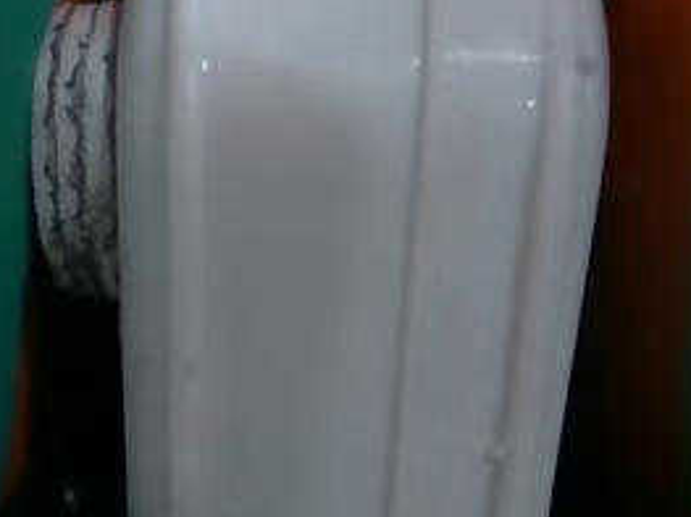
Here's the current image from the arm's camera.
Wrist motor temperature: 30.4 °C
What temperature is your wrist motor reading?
30.4 °C
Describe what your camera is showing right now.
A close-up, slightly blurry view of a large, glossy white object with vertical ridges, with a white round part marked by dark wavy lines to its left, a green strip at the left edge and dark, reddish-brown areas around it.
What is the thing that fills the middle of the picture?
A glossy white object with vertical ridges
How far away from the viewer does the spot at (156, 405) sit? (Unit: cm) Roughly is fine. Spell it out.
Six centimetres
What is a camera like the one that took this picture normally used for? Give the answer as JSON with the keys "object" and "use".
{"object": "camera", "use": "capturing images of the surroundings"}
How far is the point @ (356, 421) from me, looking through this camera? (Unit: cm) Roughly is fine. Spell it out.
Six centimetres
